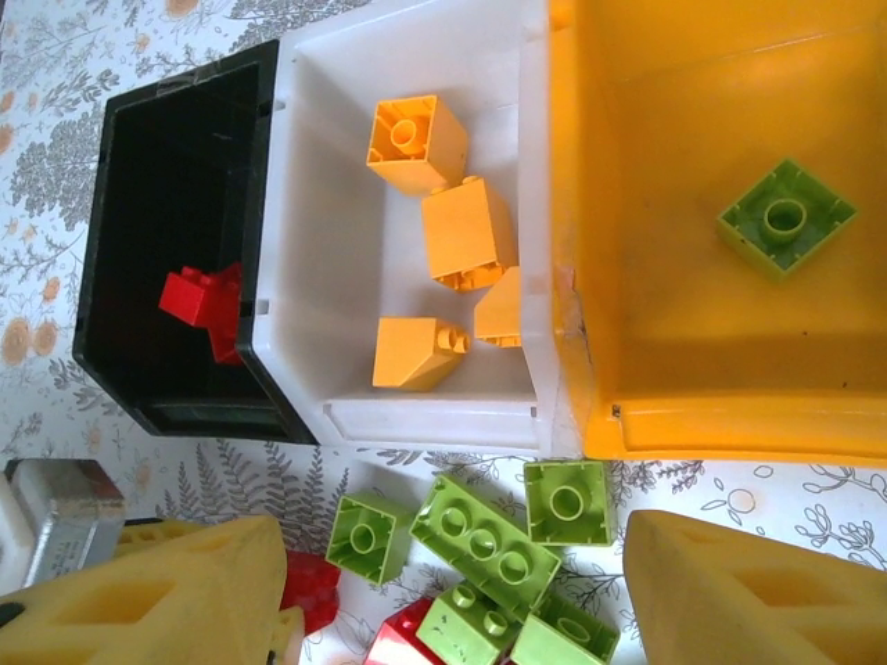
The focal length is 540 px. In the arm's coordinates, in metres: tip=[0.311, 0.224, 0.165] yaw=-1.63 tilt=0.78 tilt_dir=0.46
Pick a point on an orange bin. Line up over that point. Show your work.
Orange bin: pixel (695, 356)
Where the gripper would land: (600, 488)
Gap right in the image ≈ 0.038 m
Gap up in the image ≈ 0.049 m
Image right, in the arm's axes = (cos(yaw), sin(yaw)) = (cos(-1.63), sin(-1.63)) = (-0.059, -0.998)
Image up, in the arm's axes = (-sin(yaw), cos(yaw)) = (0.998, -0.059)
Move = gap right × image right + gap up × image up = 0.038 × (-0.059, -0.998) + 0.049 × (0.998, -0.059) = (0.047, -0.041) m
Goal = tip + move = (0.311, 0.224) + (0.047, -0.041) = (0.358, 0.183) m
Length of the move = √(0.047² + (-0.041)²) = 0.062 m
Lined up before moving (within 0.02 m)? 0.062 ≥ 0.02, so no
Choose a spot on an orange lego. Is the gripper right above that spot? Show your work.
Orange lego: pixel (417, 142)
Where the gripper would land: (600, 488)
Gap right in the image ≈ -0.063 m
Gap up in the image ≈ 0.151 m
Image right, in the arm's axes = (cos(yaw), sin(yaw)) = (cos(-1.63), sin(-1.63)) = (-0.059, -0.998)
Image up, in the arm's axes = (-sin(yaw), cos(yaw)) = (0.998, -0.059)
Move = gap right × image right + gap up × image up = -0.063 × (-0.059, -0.998) + 0.151 × (0.998, -0.059) = (0.154, 0.054) m
Goal = tip + move = (0.311, 0.224) + (0.154, 0.054) = (0.465, 0.278) m
Length of the move = √(0.154² + 0.054²) = 0.163 m
Lined up (within 0.02 m)? 0.163 ≥ 0.02, so no
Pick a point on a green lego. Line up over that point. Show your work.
Green lego: pixel (790, 214)
Where the gripper would land: (600, 488)
Gap right in the image ≈ 0.076 m
Gap up in the image ≈ 0.095 m
Image right, in the arm's axes = (cos(yaw), sin(yaw)) = (cos(-1.63), sin(-1.63)) = (-0.059, -0.998)
Image up, in the arm's axes = (-sin(yaw), cos(yaw)) = (0.998, -0.059)
Move = gap right × image right + gap up × image up = 0.076 × (-0.059, -0.998) + 0.095 × (0.998, -0.059) = (0.090, -0.081) m
Goal = tip + move = (0.311, 0.224) + (0.090, -0.081) = (0.401, 0.143) m
Length of the move = √(0.090² + (-0.081)²) = 0.121 m
Lined up before moving (within 0.02 m)? 0.121 ≥ 0.02, so no
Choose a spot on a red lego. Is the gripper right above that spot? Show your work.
Red lego: pixel (398, 643)
Where the gripper would land: (600, 488)
Gap right in the image ≈ -0.083 m
Gap up in the image ≈ -0.062 m
Image right, in the arm's axes = (cos(yaw), sin(yaw)) = (cos(-1.63), sin(-1.63)) = (-0.059, -0.998)
Image up, in the arm's axes = (-sin(yaw), cos(yaw)) = (0.998, -0.059)
Move = gap right × image right + gap up × image up = -0.083 × (-0.059, -0.998) + (-0.062) × (0.998, -0.059) = (-0.057, 0.086) m
Goal = tip + move = (0.311, 0.224) + (-0.057, 0.086) = (0.254, 0.310) m
Length of the move = √((-0.057)² + 0.086²) = 0.103 m
Lined up (within 0.02 m)? 0.103 ≥ 0.02, so no
